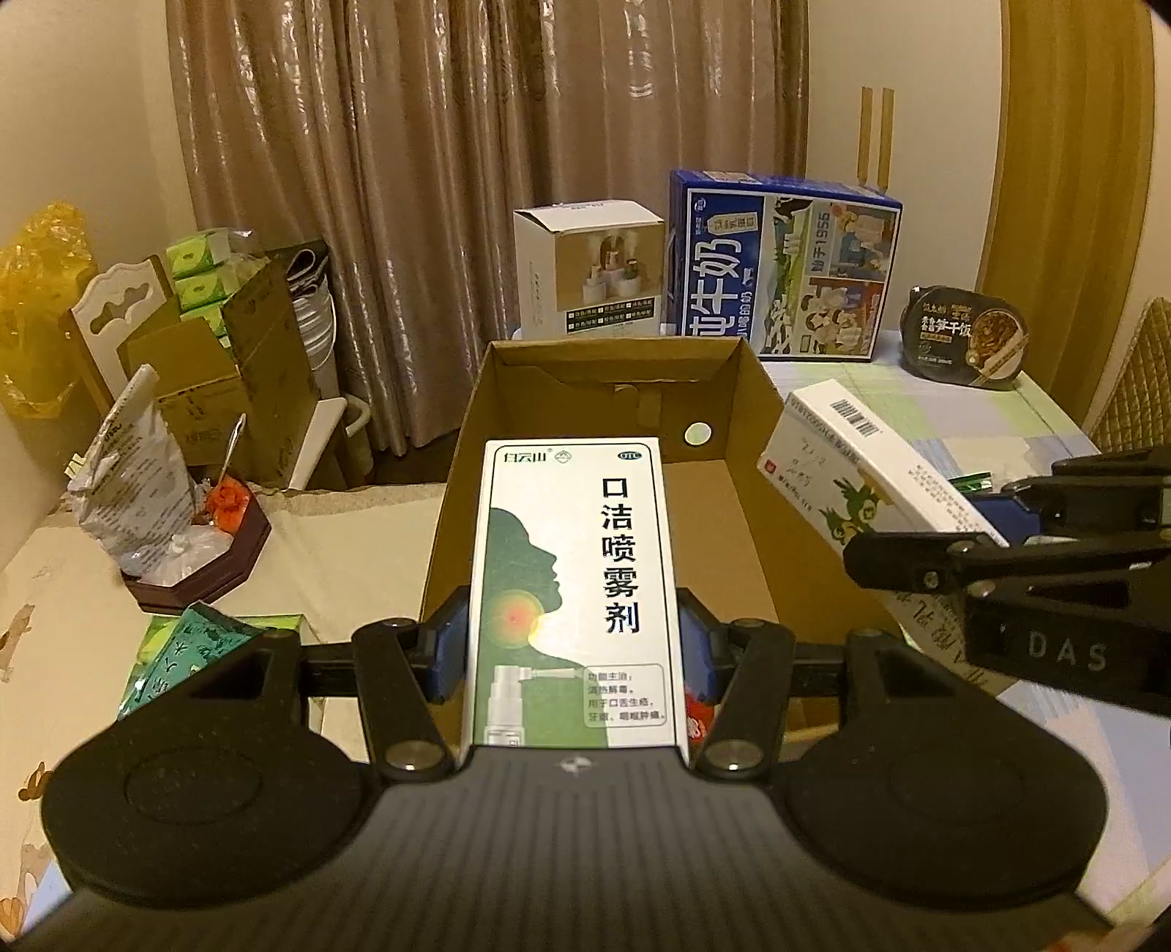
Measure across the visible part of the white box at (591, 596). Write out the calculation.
Real size ≈ 4.6 cm
Edges: (471, 592), (676, 599)
Apparent size = sqrt((676 - 471)^2 + (599 - 592)^2) = 205 px
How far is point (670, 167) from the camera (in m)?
1.302
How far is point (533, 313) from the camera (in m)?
0.618
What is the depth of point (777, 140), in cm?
123.3
